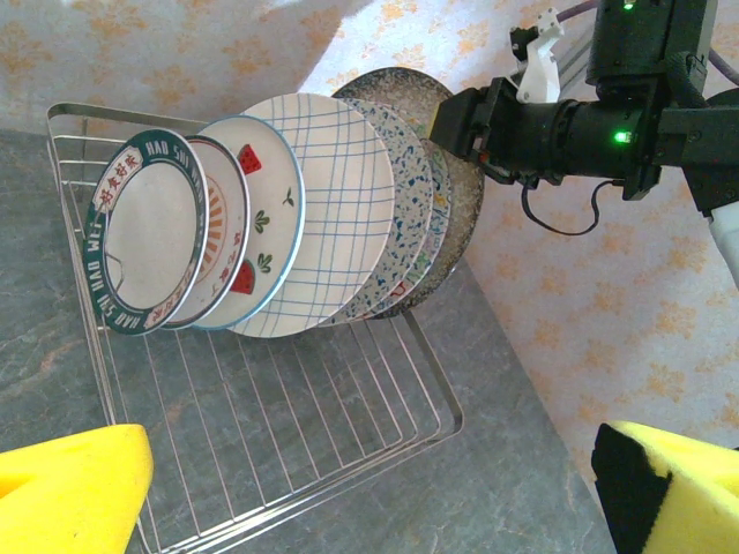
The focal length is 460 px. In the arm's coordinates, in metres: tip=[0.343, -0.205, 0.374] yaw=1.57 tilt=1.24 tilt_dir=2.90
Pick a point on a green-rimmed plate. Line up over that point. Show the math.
Green-rimmed plate: pixel (146, 232)
Going straight down, the gripper lands: below the picture
Offset right in the picture ≈ -0.065 m
Offset up in the picture ≈ 0.269 m
Picture right, in the arm's axes = (cos(yaw), sin(yaw)) = (cos(1.57), sin(1.57)) = (0.001, 1.000)
Picture up, in the arm's axes = (-sin(yaw), cos(yaw)) = (-1.000, 0.001)
Move = offset right · picture right + offset up · picture up = -0.065 · (0.001, 1.000) + 0.269 · (-1.000, 0.001) = (-0.269, -0.065) m
New position = tip + move = (0.343, -0.205) + (-0.269, -0.065) = (0.074, -0.270) m
Distance to move = √((-0.269)² + (-0.065)²) = 0.277 m
Lined up already (within 0.02 m)? 0.277 ≥ 0.02, so no
